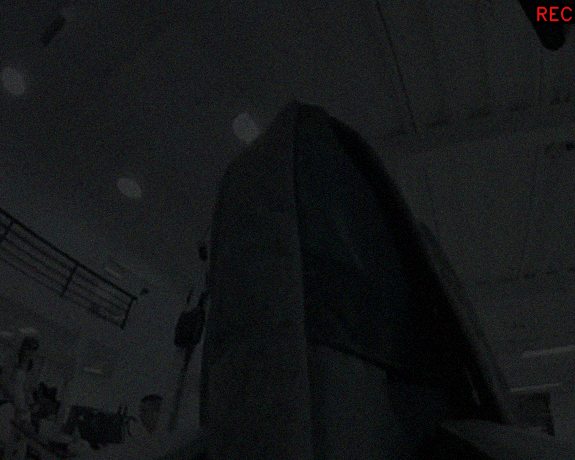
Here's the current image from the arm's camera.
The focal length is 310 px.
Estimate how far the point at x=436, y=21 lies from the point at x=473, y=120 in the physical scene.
0.57 metres
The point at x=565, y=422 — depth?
3.55 metres
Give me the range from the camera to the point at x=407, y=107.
1.57 metres
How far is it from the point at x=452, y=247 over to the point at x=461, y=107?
1.30 metres
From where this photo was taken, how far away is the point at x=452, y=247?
2.38 metres
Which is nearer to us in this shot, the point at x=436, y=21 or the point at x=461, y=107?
The point at x=436, y=21
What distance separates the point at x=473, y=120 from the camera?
1.49 metres
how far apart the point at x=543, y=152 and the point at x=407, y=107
0.91 metres
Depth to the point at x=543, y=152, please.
1.52 metres
